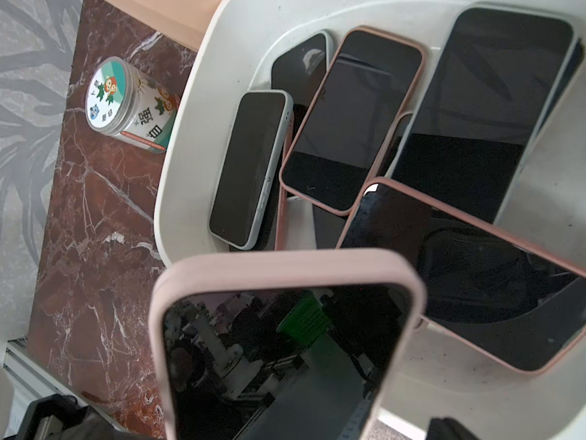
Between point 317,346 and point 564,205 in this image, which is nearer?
point 317,346

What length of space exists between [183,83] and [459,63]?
0.34 metres

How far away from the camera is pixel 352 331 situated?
94 mm

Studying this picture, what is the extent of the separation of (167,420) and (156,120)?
1.243 feet

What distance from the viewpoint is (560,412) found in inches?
7.05

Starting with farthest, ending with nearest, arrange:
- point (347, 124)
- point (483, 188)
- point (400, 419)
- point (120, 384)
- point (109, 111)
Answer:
point (120, 384) > point (109, 111) > point (347, 124) > point (483, 188) > point (400, 419)

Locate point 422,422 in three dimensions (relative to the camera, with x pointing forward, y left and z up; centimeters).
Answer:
(20.1, -7.8, -11.6)

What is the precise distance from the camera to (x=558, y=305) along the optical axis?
203 millimetres

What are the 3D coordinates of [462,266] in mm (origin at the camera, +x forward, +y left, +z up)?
(212, -104, -27)

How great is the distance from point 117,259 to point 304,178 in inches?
13.15

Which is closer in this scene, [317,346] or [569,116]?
[317,346]

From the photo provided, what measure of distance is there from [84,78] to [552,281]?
0.69 meters

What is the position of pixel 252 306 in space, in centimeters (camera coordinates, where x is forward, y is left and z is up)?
(8.2, 1.1, -2.1)

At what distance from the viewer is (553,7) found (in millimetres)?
233

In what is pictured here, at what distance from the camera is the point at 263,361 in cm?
9.5

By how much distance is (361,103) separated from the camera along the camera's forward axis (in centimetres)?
29.7

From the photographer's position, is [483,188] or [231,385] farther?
[483,188]

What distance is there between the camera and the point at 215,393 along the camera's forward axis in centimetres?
9.6

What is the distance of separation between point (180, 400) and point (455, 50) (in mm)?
264

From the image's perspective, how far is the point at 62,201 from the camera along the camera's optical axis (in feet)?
1.82

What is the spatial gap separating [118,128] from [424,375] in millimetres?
395

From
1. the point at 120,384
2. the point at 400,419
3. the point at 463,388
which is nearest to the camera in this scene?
the point at 400,419

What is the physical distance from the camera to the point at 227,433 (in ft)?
0.36
